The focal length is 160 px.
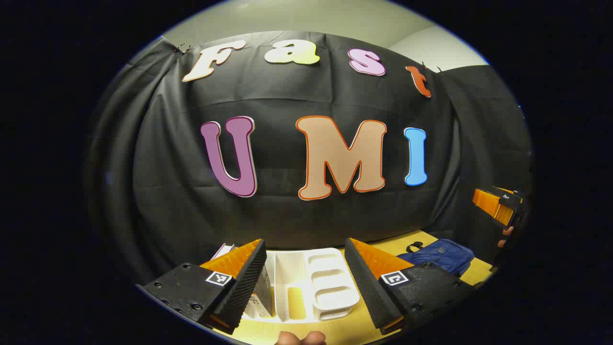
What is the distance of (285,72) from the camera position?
44.6 centimetres

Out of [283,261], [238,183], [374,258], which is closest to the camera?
[374,258]

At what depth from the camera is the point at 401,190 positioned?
0.582 m

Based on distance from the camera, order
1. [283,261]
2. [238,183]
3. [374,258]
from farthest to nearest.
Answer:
1. [238,183]
2. [283,261]
3. [374,258]

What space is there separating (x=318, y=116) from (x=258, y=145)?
231mm

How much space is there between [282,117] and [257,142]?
0.421 feet

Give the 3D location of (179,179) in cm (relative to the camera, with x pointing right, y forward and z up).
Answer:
(-52.2, 46.7, -2.3)

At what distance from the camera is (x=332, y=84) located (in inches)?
18.31

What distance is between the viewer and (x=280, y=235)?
59.4cm

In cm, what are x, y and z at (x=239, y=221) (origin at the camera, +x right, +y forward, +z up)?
(-28.0, 56.4, -21.9)

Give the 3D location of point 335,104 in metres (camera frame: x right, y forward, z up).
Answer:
(0.101, 0.477, 0.281)

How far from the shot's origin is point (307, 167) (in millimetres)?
521

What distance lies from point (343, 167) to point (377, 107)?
0.300 metres

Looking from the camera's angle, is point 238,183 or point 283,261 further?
point 238,183

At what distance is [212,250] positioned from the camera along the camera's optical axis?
1.826 ft

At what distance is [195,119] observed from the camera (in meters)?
0.448

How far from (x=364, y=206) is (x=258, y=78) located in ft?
2.315

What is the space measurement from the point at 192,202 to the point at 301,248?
0.532 m

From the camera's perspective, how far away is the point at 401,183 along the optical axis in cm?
57.4

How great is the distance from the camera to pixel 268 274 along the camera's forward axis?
0.370 metres

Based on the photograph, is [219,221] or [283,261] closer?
[283,261]

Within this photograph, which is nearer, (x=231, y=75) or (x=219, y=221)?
(x=231, y=75)

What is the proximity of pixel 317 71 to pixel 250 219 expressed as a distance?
71.2 cm
